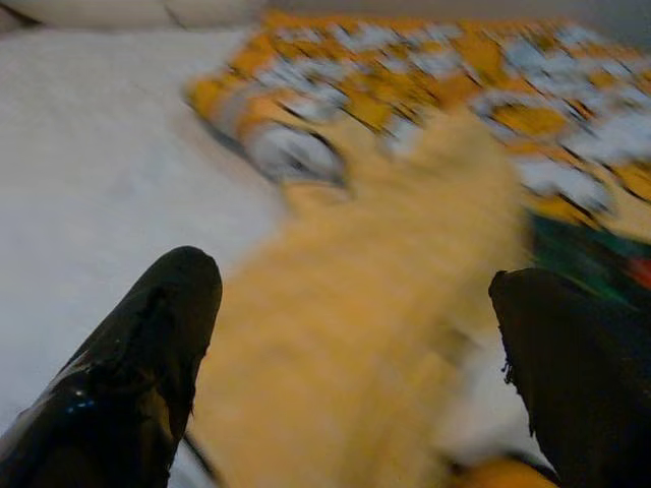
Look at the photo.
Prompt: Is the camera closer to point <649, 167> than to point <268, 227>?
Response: nope

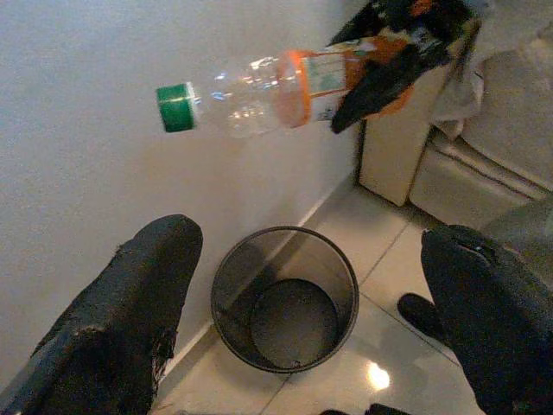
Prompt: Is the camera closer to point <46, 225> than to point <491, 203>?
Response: yep

